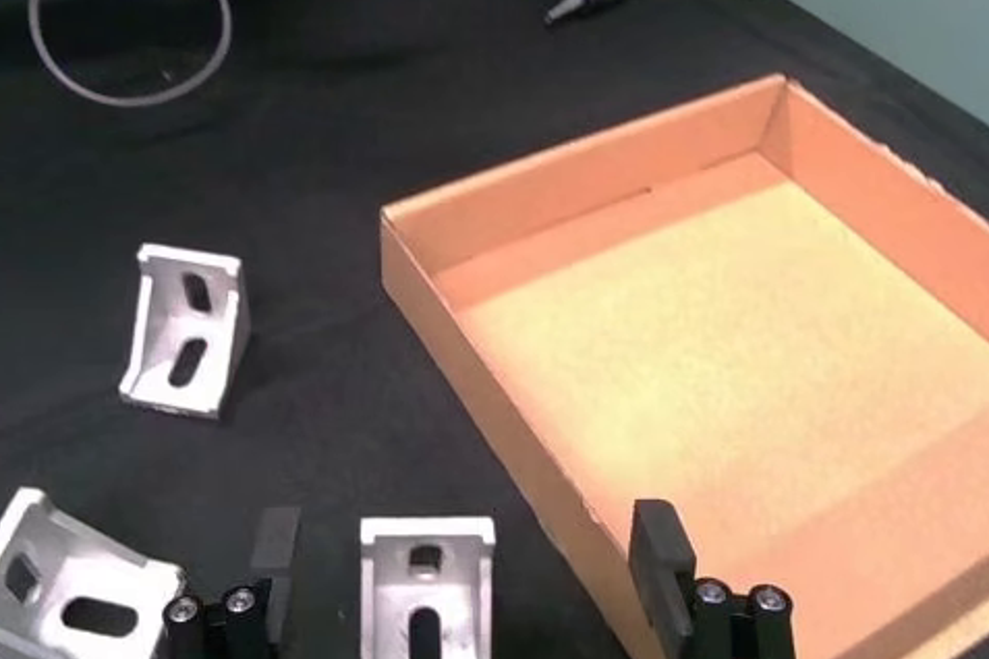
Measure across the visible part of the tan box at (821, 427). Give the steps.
Physical size ≈ 20.5 cm
Edge pixels: (621, 127), (967, 646)
Size in the image = √((967 - 621)² + (646 - 127)²) = 624 px
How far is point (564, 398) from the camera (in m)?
0.29
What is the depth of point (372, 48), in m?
0.44
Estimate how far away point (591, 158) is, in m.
0.33
